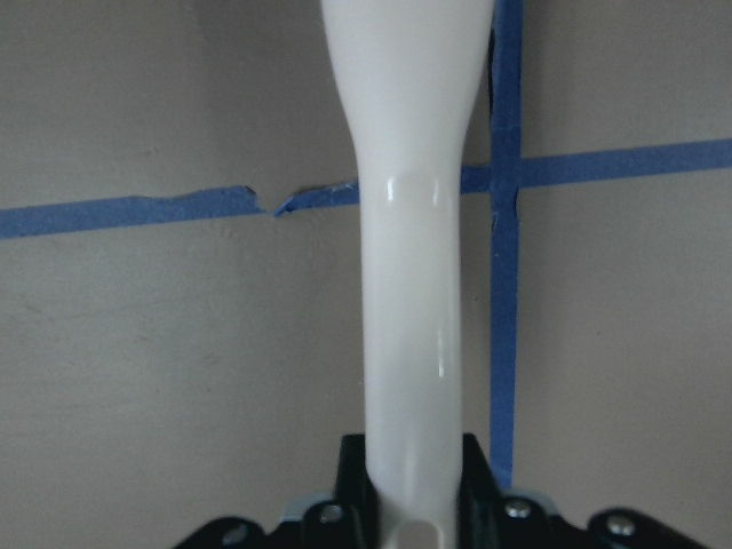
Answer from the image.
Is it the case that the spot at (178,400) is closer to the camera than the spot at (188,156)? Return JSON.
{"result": false}
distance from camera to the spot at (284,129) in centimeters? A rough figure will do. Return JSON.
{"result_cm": 17}
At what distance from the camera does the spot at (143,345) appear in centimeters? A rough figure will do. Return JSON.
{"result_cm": 20}
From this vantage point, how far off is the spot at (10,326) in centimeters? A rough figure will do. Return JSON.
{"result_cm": 19}
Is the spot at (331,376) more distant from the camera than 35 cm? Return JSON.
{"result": false}
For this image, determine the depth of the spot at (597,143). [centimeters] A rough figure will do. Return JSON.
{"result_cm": 17}
